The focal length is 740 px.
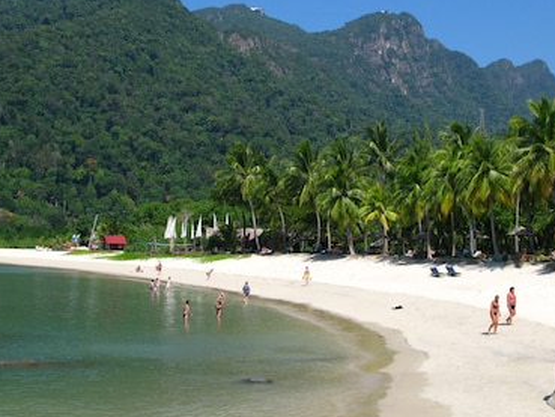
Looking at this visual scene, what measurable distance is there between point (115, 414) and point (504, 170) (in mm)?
32634

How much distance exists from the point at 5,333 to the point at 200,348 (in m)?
8.56

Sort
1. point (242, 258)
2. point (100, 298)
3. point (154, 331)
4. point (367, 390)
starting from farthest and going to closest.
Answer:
1. point (242, 258)
2. point (100, 298)
3. point (154, 331)
4. point (367, 390)

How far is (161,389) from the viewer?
17.7m

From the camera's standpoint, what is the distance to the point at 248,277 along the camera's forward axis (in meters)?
55.8

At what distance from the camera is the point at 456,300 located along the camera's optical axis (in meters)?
33.9

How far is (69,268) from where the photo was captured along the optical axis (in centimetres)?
7495

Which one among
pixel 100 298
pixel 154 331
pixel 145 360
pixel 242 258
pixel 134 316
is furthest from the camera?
pixel 242 258

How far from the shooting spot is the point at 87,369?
20.4m

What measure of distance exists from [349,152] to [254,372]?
43.3 meters

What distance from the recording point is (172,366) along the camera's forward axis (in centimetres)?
2083

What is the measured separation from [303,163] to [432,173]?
1687 cm

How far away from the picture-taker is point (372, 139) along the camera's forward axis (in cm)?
6212

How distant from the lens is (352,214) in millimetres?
55959

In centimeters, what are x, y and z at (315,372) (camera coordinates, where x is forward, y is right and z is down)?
(1942, 98, 424)

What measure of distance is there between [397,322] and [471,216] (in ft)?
66.9

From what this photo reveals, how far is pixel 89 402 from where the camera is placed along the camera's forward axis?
16.2m

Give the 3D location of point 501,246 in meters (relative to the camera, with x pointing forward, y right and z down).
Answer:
(52.44, 15.90, 2.67)

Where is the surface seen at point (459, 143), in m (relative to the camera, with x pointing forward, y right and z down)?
(49.24, 12.17, -4.32)

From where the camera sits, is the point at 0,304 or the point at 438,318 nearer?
the point at 438,318

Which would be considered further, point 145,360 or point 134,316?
point 134,316

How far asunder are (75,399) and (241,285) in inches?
1371
